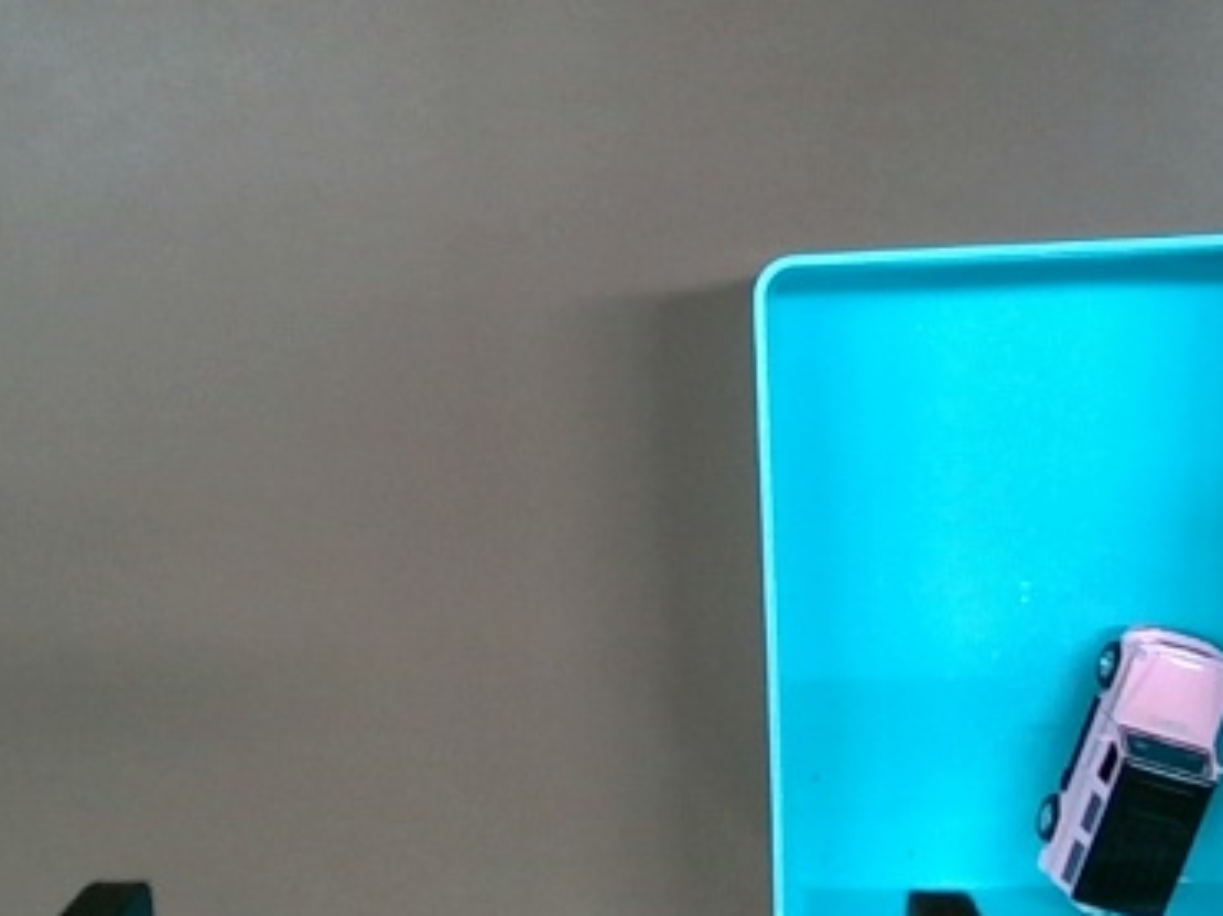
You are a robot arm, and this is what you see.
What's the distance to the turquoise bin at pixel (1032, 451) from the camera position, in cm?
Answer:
~57.1 cm
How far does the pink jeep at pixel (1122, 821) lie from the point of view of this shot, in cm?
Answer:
~54.5 cm
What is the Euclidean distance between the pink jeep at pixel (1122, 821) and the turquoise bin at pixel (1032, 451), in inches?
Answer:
~6.4 in
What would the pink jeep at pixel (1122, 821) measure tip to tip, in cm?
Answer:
~12.7 cm
